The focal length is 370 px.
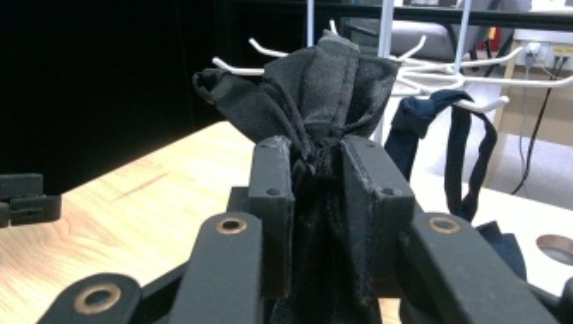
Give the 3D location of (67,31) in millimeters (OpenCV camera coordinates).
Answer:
(-595, -355, 995)

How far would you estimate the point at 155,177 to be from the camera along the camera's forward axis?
0.524 m

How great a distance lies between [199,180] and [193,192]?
3.0 cm

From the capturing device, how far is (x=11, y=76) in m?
0.912

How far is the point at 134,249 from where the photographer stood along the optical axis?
1.295ft

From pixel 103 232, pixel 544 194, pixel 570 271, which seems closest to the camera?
pixel 570 271

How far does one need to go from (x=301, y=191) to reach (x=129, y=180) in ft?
1.556

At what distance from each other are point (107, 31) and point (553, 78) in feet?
4.672

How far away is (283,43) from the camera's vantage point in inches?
58.16

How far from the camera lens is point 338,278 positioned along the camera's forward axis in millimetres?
96

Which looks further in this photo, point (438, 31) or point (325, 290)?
point (438, 31)

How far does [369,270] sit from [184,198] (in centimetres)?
42.6

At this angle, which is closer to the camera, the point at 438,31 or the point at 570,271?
the point at 570,271

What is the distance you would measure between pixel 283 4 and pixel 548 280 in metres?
1.222

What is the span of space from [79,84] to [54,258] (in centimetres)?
83.6

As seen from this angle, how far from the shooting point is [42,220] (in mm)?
333

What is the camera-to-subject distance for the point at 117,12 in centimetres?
110.4

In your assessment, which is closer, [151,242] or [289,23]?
[151,242]

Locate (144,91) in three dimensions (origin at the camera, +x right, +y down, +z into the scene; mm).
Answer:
(-483, -241, 1263)

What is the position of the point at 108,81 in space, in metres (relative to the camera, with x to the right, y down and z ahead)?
(-0.551, -0.251, 1.144)

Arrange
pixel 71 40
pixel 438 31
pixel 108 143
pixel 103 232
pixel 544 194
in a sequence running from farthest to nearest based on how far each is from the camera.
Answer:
pixel 438 31
pixel 544 194
pixel 108 143
pixel 71 40
pixel 103 232

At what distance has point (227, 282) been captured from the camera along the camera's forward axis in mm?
57

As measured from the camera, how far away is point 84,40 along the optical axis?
1.044 meters
